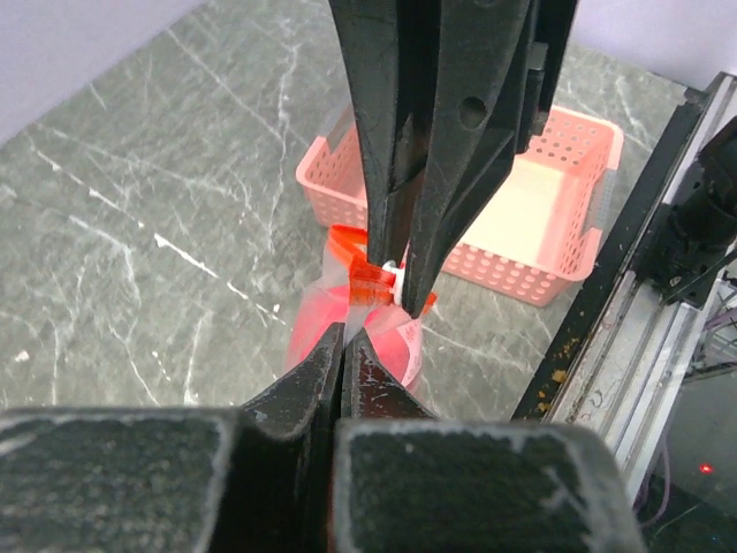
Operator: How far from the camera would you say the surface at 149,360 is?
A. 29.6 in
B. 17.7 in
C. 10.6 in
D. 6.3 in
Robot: B
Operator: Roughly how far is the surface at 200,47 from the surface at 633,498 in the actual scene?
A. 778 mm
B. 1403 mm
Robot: A
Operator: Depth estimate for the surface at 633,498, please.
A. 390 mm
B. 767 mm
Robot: A
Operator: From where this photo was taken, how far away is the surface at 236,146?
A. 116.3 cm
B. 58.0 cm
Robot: B
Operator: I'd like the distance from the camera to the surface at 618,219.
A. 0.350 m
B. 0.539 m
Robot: B
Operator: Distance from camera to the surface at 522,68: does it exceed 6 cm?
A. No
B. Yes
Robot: B
